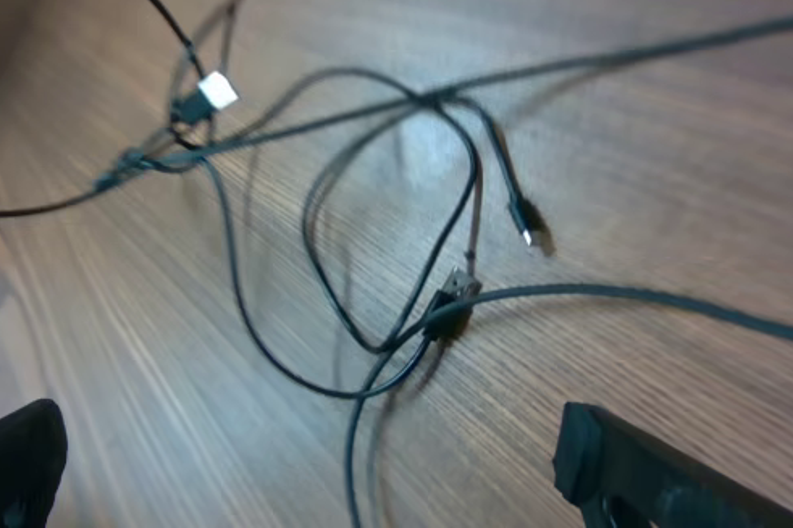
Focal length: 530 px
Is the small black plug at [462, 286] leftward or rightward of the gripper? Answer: Right.
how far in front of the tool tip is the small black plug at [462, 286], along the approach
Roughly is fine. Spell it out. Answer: One hundred thirty-nine millimetres.
